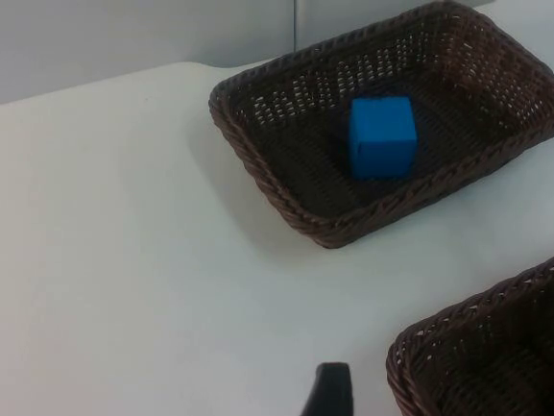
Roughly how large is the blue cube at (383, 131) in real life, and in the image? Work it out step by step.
Physical size ≈ 6.9 cm
Edge pixels: (383, 98), (383, 178)
Size in the image = 178 − 98 = 80 px
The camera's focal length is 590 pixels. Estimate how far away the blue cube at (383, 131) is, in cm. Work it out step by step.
Depth = focal length × physical size ÷ size in the image = 590 × 6.9 ÷ 80 = 50.9 cm
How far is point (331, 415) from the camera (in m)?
0.094
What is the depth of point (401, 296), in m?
0.484
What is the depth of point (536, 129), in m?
0.500
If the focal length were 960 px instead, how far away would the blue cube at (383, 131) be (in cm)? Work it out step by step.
Depth = focal length × physical size ÷ size in the image = 960 × 6.9 ÷ 80 = 82.8 cm
